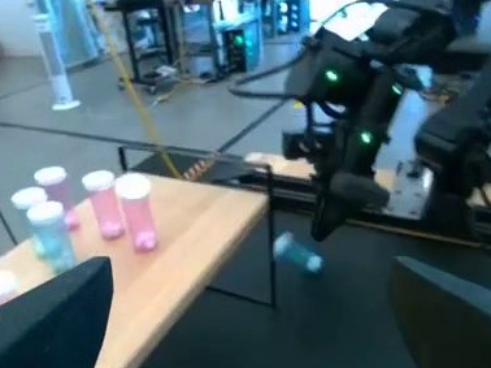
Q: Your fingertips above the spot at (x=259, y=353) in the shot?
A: Yes.
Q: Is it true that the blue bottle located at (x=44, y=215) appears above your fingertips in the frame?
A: Yes.
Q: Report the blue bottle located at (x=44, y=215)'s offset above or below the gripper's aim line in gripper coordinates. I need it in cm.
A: Down: 6.4 centimeters.
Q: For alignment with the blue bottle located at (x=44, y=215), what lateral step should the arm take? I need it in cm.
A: Left: 14.6 centimeters.
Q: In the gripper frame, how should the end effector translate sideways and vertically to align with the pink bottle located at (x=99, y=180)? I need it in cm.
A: Left: 11.4 centimeters / down: 5.0 centimeters.
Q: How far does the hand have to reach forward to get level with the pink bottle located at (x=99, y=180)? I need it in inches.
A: 10.5 inches.
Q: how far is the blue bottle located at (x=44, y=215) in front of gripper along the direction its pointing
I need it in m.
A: 0.216 meters.
